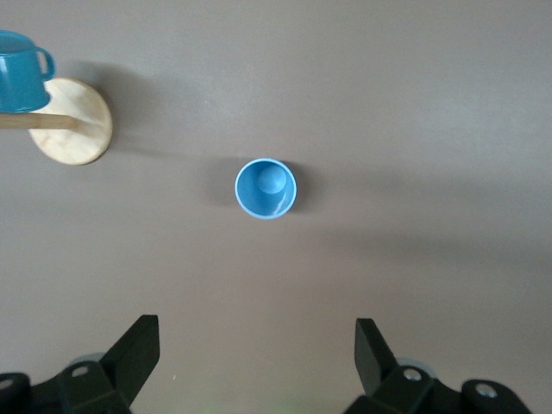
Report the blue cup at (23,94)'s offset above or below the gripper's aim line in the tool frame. 17.8 centimetres up
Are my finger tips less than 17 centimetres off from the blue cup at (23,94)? no
